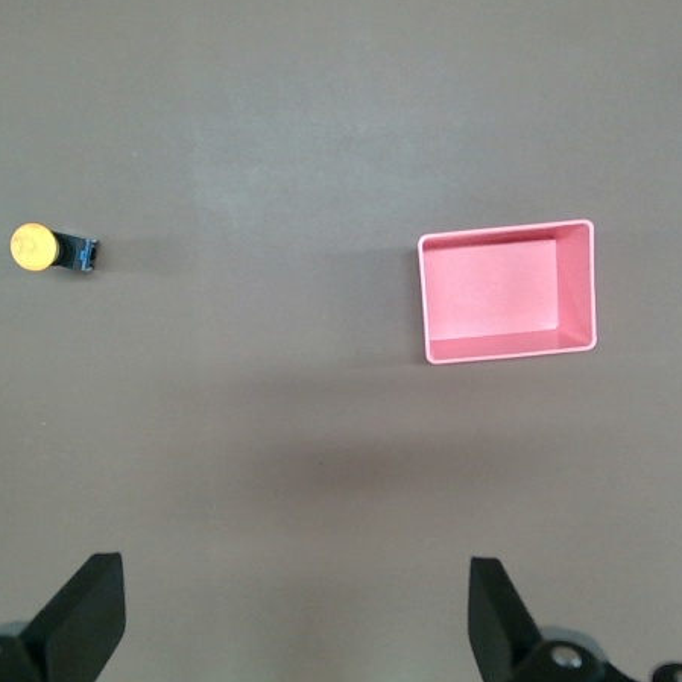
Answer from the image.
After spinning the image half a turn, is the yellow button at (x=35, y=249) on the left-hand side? no
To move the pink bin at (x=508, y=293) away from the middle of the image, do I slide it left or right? right
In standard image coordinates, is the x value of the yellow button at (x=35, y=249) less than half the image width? yes
